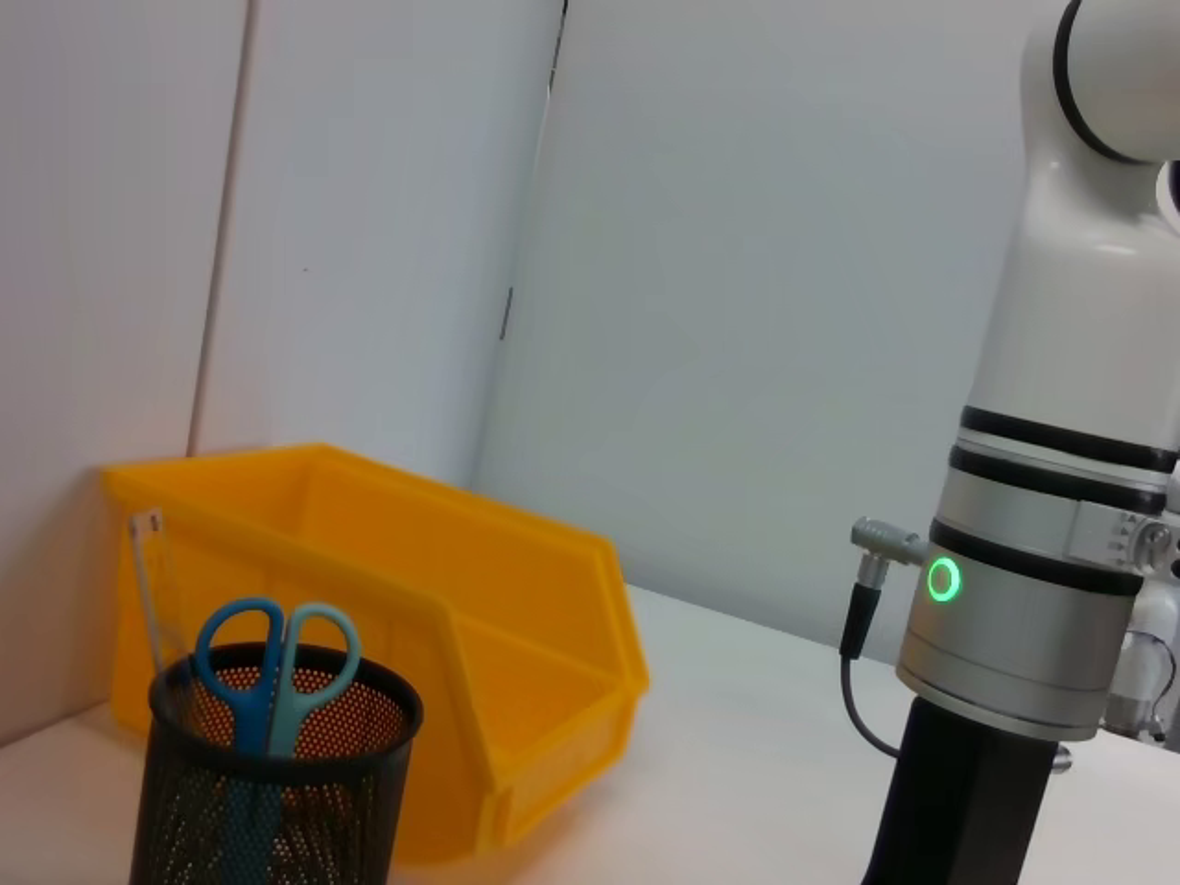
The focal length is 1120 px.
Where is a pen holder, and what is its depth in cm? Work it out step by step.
Pixel: (279, 802)
Endpoints: (145, 771), (405, 774)
Span in the image = √((405 − 145)² + (774 − 771)²) = 260 px
True span ≈ 7.6 cm
Depth = focal length × true span / span in the image = 1120 × 7.6 / 260 = 32.7 cm
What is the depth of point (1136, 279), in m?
0.330
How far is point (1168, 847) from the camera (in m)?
0.607
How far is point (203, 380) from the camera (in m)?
0.552
